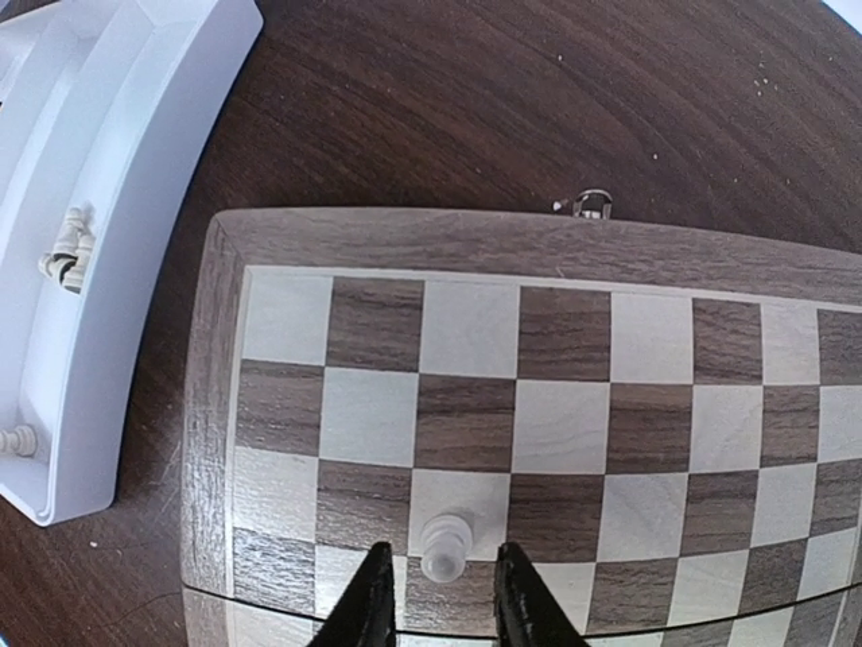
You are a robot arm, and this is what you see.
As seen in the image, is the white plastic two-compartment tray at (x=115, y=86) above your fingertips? Yes.
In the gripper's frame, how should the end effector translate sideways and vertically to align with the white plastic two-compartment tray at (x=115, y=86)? It's 19 cm left and 13 cm up.
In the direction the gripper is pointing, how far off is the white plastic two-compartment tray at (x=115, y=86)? Around 17 cm forward.
